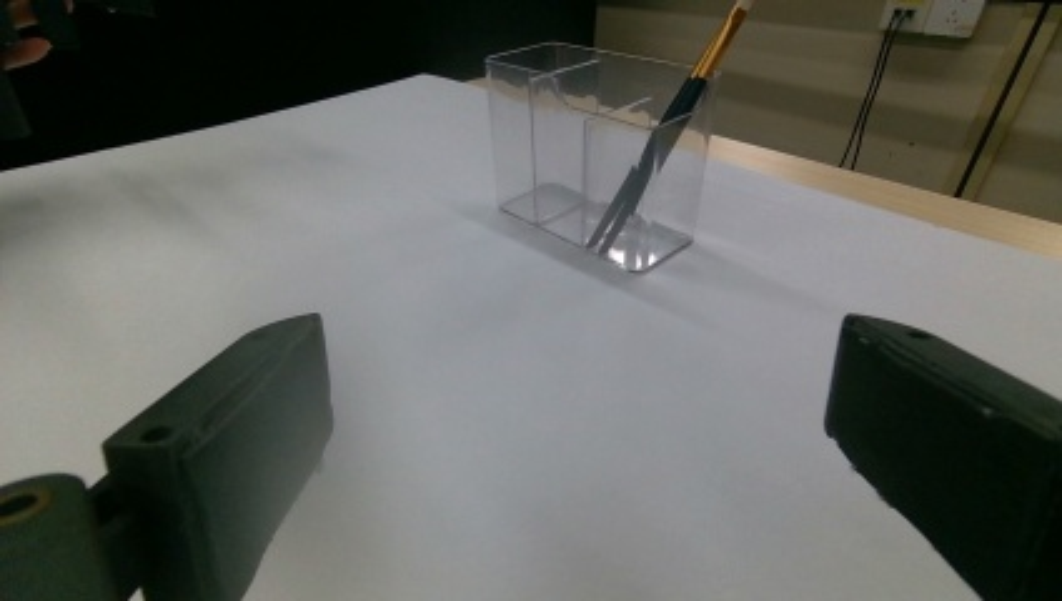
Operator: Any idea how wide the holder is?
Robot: roughly 12.9 cm
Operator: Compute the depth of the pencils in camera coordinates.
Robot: roughly 26.3 cm
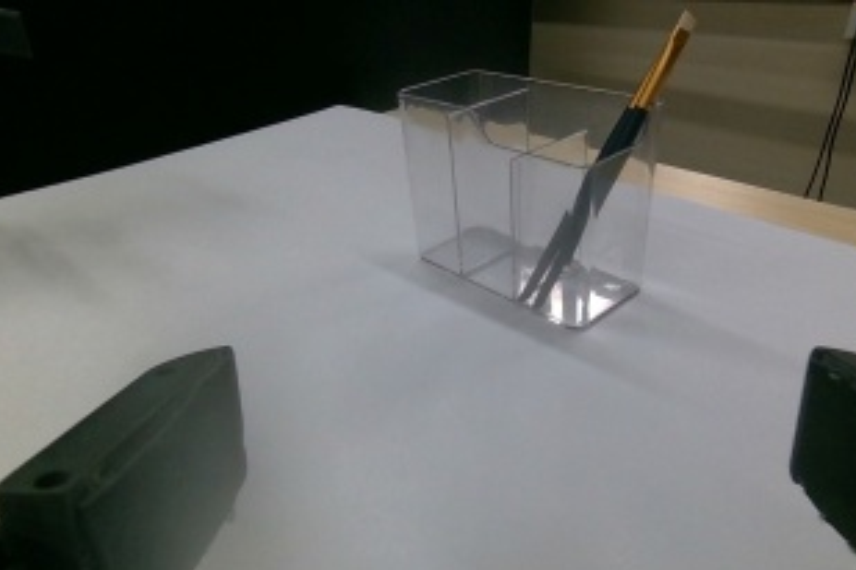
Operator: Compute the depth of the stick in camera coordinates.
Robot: roughly 27.8 cm
